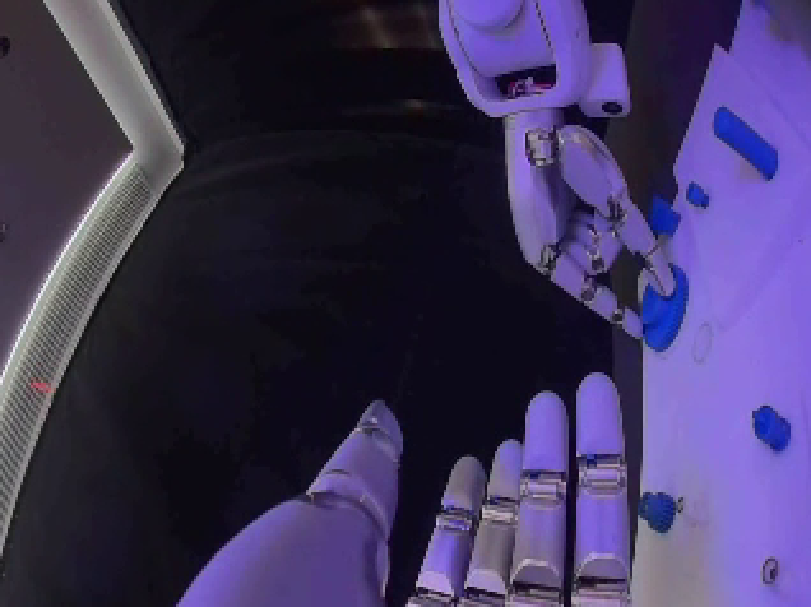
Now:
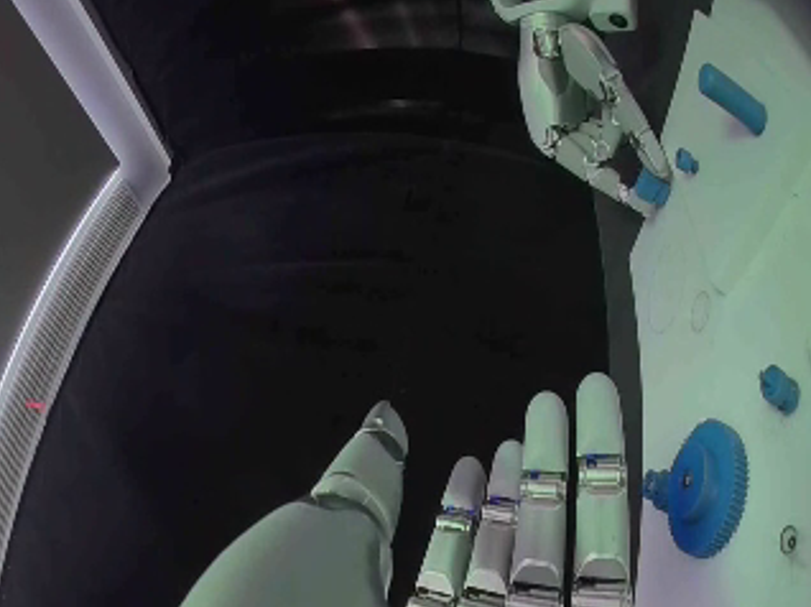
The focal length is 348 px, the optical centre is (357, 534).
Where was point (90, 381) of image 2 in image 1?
[97, 363]
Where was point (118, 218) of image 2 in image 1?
[130, 201]
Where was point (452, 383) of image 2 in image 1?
[458, 388]
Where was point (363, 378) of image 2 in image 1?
[370, 377]
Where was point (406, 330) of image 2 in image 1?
[414, 332]
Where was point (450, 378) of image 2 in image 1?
[456, 383]
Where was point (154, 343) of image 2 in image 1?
[162, 329]
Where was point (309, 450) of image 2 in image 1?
[315, 445]
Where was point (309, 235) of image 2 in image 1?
[321, 231]
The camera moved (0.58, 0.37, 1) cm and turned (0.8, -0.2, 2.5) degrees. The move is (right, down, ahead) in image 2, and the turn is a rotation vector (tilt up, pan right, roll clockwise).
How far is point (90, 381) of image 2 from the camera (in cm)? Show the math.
Match in image 1: (97, 363)
Lens distortion: too large to triangulate
Depth ≈ 85.9 cm
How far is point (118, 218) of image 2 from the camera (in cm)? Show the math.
Match in image 1: (130, 201)
Lens distortion: too large to triangulate
Depth ≈ 94.5 cm
